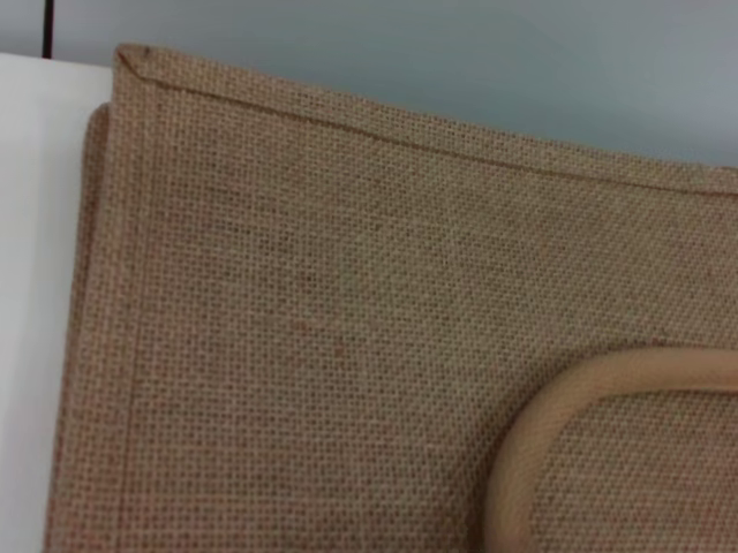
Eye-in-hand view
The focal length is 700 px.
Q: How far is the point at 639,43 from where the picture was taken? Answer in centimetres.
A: It's 30 centimeters away.
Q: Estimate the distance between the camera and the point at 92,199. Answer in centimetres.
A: 22 centimeters, roughly.
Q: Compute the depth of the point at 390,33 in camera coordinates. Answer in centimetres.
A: Roughly 28 centimeters.
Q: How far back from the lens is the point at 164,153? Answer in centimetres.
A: 23 centimeters from the camera.
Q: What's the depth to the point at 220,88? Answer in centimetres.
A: 25 centimeters.
